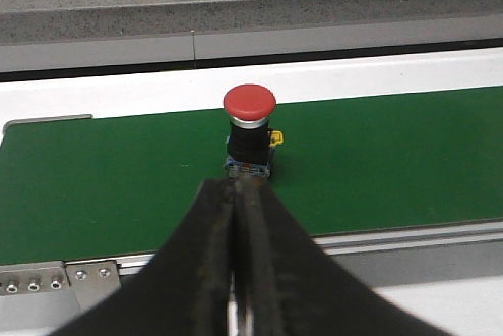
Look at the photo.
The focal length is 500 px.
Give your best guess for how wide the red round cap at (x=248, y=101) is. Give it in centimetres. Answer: About 3.7 centimetres across.
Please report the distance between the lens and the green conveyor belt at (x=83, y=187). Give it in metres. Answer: Estimated at 0.392 metres.
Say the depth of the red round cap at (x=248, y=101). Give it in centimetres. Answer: 35.4 centimetres from the camera.
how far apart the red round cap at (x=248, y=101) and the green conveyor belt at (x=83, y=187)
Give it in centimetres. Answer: Looks like 14.9 centimetres.
